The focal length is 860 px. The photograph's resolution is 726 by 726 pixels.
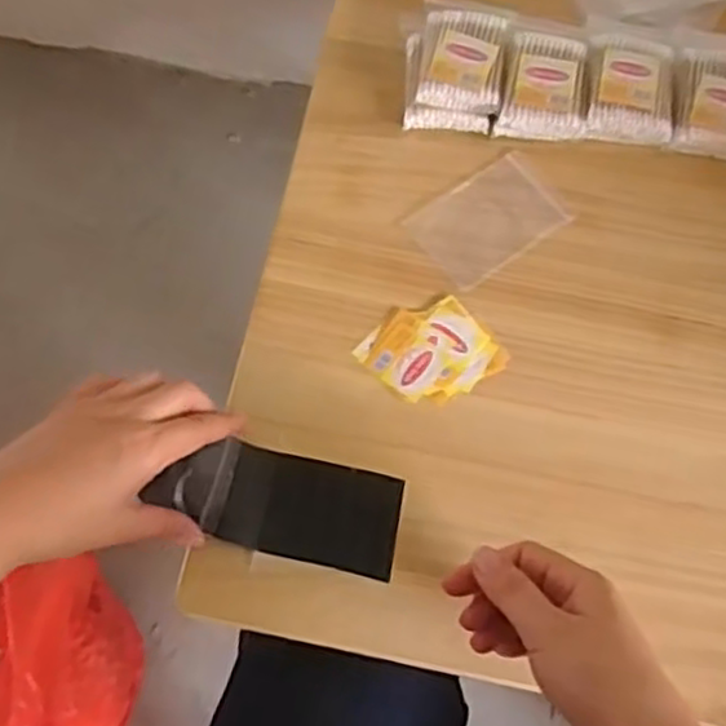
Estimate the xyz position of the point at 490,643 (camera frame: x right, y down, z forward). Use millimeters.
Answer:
(65, 146, 442)

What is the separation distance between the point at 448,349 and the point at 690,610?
21.0 cm

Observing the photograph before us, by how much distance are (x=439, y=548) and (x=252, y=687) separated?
147mm

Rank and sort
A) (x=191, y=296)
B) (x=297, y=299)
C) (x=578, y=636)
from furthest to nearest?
(x=191, y=296), (x=297, y=299), (x=578, y=636)

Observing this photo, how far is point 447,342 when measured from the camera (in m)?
0.562

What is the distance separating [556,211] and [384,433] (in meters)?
0.198

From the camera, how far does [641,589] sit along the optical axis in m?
0.497

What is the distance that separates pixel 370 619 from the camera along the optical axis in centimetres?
50.5

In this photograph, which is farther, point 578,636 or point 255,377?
point 255,377

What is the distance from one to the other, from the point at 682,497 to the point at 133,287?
0.821 m

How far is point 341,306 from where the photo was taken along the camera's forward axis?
57.2 cm

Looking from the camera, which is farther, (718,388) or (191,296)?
(191,296)

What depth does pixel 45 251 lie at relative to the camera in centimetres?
114.9

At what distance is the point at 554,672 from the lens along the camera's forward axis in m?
0.376

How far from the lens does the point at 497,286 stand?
1.897 ft

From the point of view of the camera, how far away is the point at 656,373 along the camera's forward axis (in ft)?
1.807

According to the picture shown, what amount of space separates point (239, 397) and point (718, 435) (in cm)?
29.8

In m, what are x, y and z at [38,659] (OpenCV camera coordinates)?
(-0.267, 0.244, 0.691)

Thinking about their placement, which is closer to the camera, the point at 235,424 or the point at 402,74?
the point at 235,424

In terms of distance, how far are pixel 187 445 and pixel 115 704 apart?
0.542m

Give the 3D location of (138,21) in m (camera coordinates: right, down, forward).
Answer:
(-0.358, -0.539, 1.389)

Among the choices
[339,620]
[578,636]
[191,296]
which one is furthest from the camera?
[191,296]

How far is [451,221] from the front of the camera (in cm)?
59.6
